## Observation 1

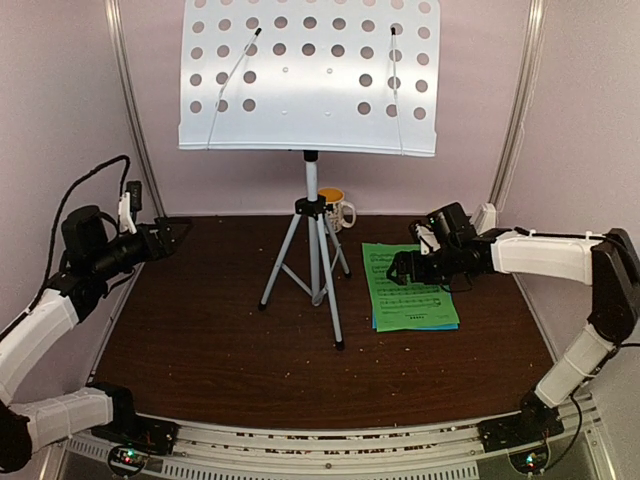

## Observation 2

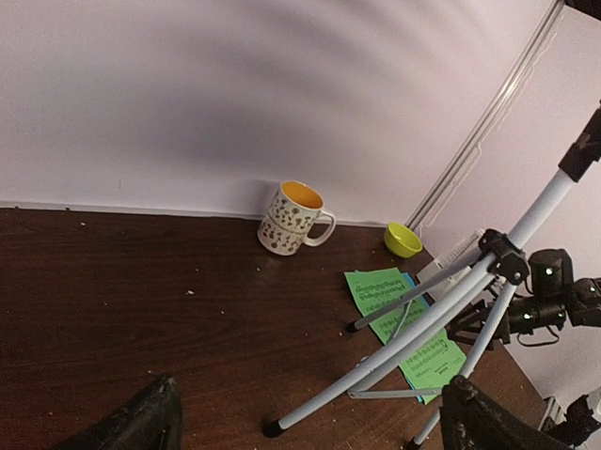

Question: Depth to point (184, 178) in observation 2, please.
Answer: 54.7 cm.

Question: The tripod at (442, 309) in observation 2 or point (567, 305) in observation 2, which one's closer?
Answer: The tripod at (442, 309) in observation 2.

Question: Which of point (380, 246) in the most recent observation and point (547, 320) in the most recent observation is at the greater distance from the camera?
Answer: Point (380, 246) in the most recent observation.

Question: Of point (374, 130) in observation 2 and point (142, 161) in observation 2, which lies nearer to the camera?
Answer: Point (142, 161) in observation 2.

